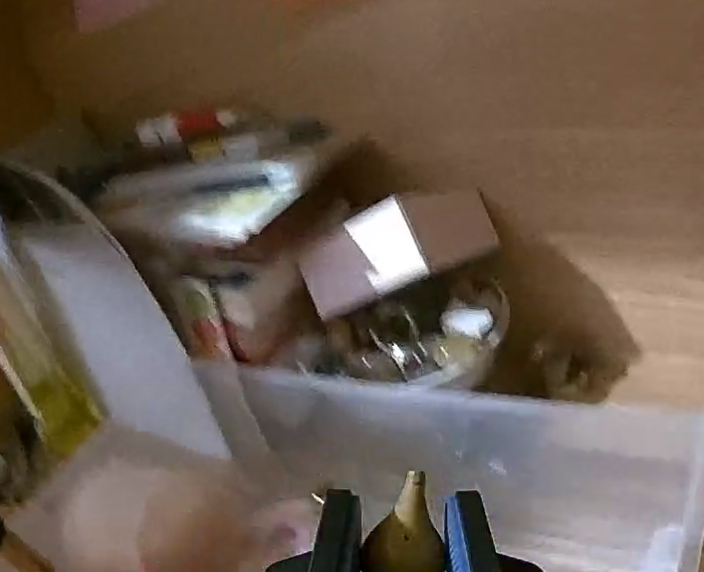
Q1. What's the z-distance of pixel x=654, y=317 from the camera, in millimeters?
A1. 290 mm

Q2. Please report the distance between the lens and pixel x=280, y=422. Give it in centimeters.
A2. 29.6 cm

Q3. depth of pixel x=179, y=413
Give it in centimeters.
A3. 34.7 cm

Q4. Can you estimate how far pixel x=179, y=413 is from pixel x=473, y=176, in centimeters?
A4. 21.2 cm

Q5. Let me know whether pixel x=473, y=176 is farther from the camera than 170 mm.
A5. yes

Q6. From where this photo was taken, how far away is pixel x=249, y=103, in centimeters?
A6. 35.9 cm

